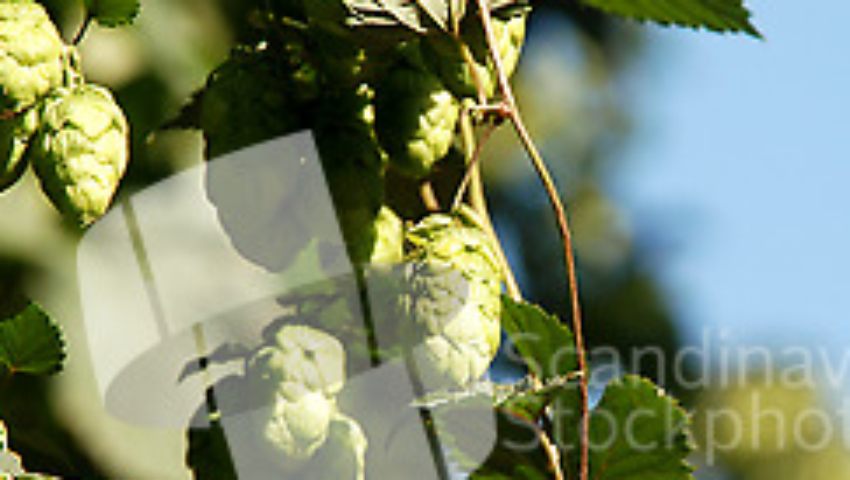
In the real world, how wide is the green hop cone at (449, 303)?
It's about 21 millimeters across.
Where along the depth axis is the green hop cone at (449, 303), counting from the camera?
571 millimeters, roughly.
how long the green hop cone at (449, 303) is?
I make the green hop cone at (449, 303) about 37 millimeters.
